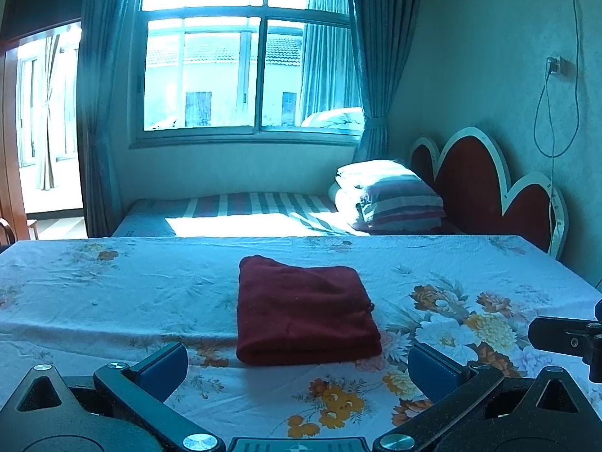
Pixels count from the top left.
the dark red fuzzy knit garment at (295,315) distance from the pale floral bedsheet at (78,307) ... 17.5 inches
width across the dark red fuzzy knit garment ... 8.8 inches
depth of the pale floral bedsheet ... 22.7 inches
